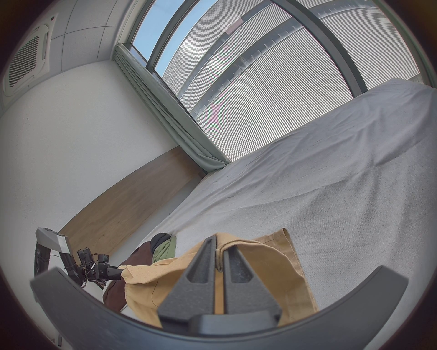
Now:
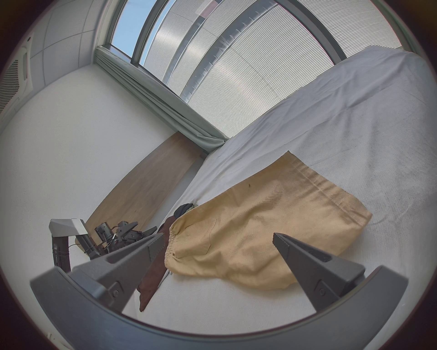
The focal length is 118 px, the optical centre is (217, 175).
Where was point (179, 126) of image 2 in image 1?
[180, 141]
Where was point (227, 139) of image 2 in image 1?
[228, 163]
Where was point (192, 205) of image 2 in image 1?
[170, 238]
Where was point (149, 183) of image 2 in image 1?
[139, 196]
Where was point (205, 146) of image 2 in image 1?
[204, 166]
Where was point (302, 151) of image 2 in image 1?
[303, 223]
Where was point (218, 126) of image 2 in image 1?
[221, 147]
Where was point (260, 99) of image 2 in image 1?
[268, 125]
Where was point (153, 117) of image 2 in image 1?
[158, 127]
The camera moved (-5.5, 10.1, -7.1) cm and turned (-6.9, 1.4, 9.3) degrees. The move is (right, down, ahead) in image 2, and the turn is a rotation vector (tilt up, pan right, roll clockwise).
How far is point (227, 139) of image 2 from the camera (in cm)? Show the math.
Match in image 1: (228, 163)
Lens distortion: small
Without the rotation = (228, 163) rotated by (6.9, -1.4, -9.3) degrees = (222, 147)
Shift in y = 147 - 139 = 8 px, too small to triangulate
Depth ≈ 121.5 cm
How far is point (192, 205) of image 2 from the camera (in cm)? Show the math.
Match in image 1: (170, 238)
Lens distortion: too large to triangulate
Depth ≈ 56.1 cm
